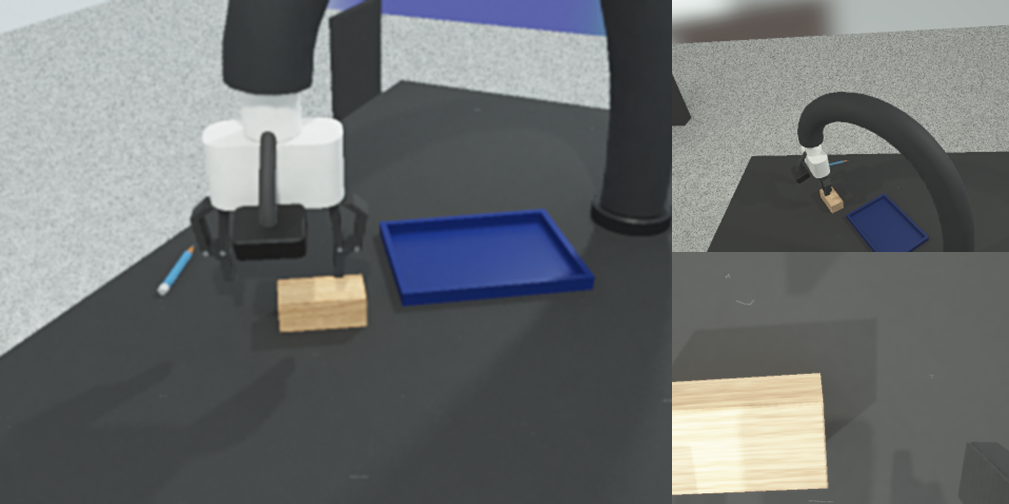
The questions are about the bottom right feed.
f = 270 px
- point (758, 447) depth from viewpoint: 10.7 centimeters
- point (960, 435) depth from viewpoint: 15.6 centimeters
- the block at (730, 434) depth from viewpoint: 10.4 centimeters
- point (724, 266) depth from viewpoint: 11.0 centimeters
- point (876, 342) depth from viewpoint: 13.1 centimeters
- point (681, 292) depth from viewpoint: 11.2 centimeters
